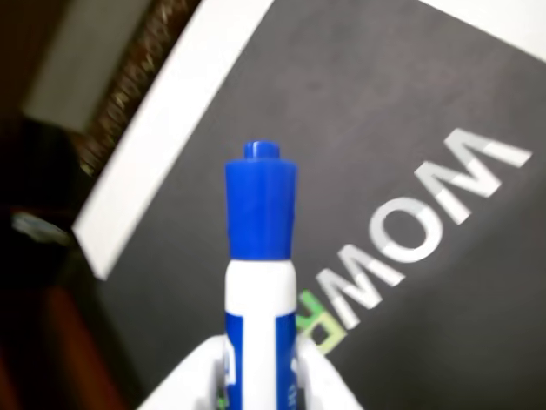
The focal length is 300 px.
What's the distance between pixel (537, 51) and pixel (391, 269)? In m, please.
Around 0.148 m, point to point.
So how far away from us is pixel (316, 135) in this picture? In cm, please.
22.3 cm or so.
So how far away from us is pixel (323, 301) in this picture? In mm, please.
Roughly 206 mm from the viewpoint.
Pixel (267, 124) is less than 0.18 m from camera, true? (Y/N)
N
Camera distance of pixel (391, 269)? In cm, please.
It's roughly 18.8 cm from the lens.
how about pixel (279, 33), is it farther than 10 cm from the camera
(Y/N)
Y
